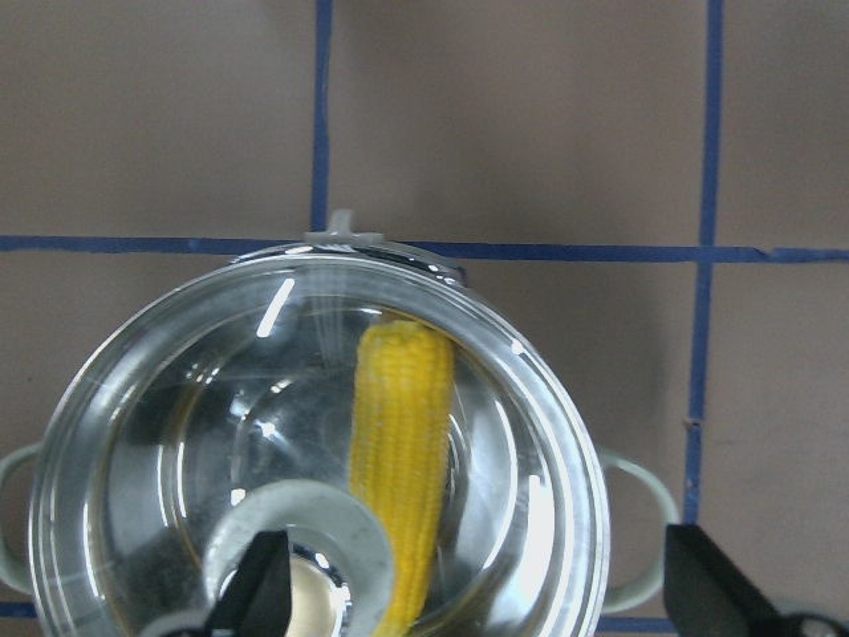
Operator: What forward distance along the gripper's axis separates the fingertips from the lid at pixel (529, 437), in centimeters? A rough figure will do. Just the number.
Robot: 13
Operator: What about the corn at pixel (398, 451), within 20cm of the jaw tips?
Robot: yes
Operator: Sideways distance, fingertips to the lid at pixel (529, 437), in centimeters? A rough figure will do.
Robot: right by 4
